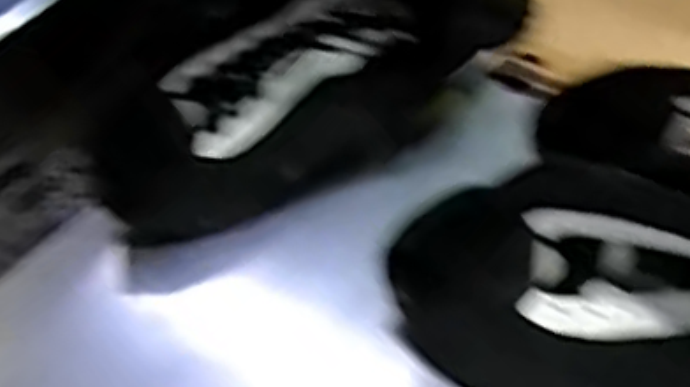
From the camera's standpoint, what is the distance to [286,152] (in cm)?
63.8

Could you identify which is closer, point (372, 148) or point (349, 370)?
point (349, 370)

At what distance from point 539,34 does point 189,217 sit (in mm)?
281

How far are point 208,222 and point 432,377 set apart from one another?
0.173 metres

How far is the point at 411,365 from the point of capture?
540mm

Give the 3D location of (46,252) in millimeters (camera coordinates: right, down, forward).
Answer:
(-178, 35, 599)

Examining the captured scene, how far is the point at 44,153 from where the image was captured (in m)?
0.638

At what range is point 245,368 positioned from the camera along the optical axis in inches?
21.50

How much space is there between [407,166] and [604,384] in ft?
0.601

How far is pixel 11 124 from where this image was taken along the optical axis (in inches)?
24.12

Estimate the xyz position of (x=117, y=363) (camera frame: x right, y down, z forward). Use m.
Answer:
(-0.125, 0.093, 0.552)

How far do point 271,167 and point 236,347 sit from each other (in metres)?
0.128

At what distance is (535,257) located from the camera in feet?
1.780

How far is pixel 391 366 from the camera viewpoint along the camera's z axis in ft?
1.763

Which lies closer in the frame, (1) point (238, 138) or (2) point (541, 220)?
(2) point (541, 220)

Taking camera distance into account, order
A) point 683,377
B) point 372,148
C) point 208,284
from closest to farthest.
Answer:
point 683,377 < point 208,284 < point 372,148

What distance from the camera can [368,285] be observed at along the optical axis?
0.560 metres

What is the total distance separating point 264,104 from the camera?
642 mm

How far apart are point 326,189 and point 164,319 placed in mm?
134

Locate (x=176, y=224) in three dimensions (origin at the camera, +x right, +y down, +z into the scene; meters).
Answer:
(-0.103, 0.019, 0.616)

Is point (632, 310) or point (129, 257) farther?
point (129, 257)

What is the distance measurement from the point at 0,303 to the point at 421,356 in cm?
24.7

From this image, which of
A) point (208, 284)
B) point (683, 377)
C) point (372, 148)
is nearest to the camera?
point (683, 377)
